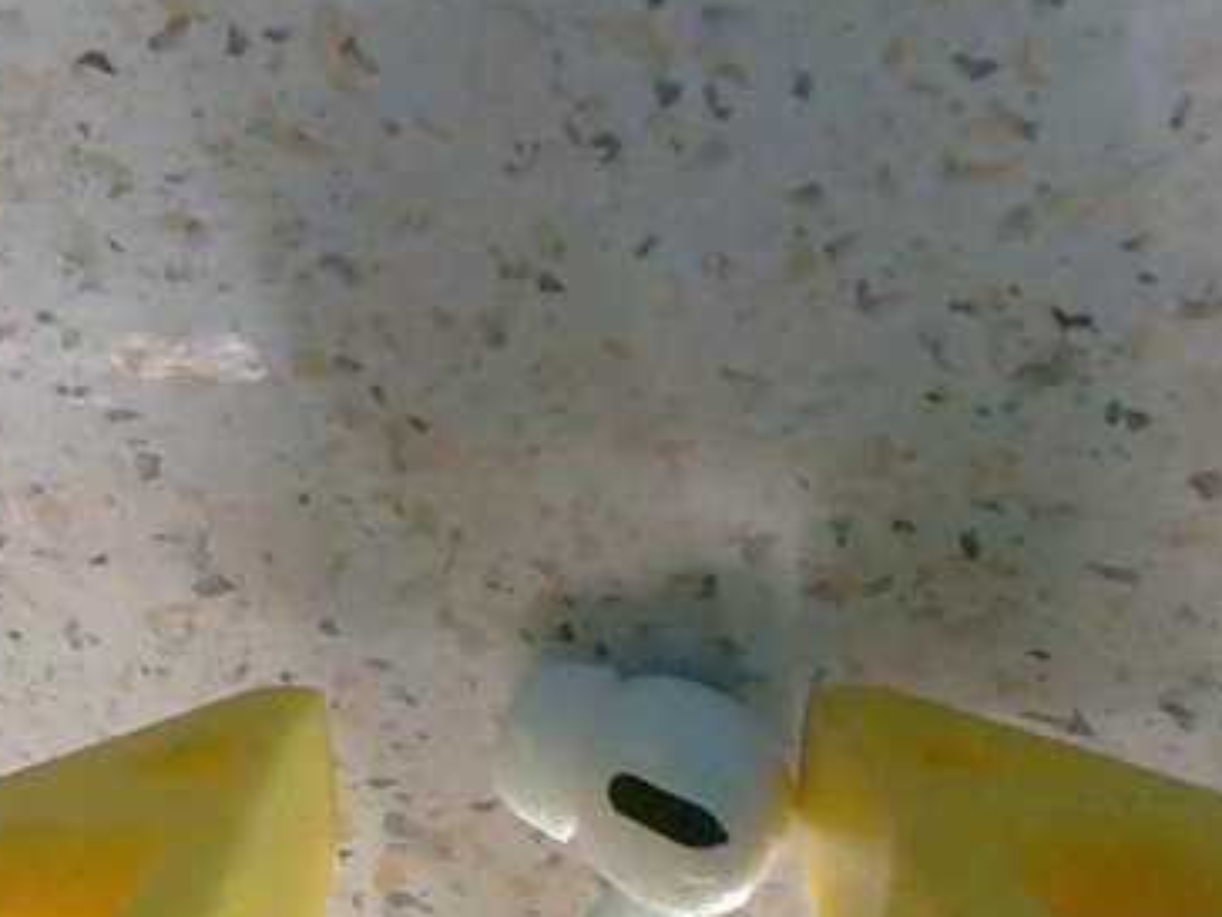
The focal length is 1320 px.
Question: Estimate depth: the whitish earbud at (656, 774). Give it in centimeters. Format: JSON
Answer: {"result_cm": 9.2}

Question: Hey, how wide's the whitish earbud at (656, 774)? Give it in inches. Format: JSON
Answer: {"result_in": 0.7}

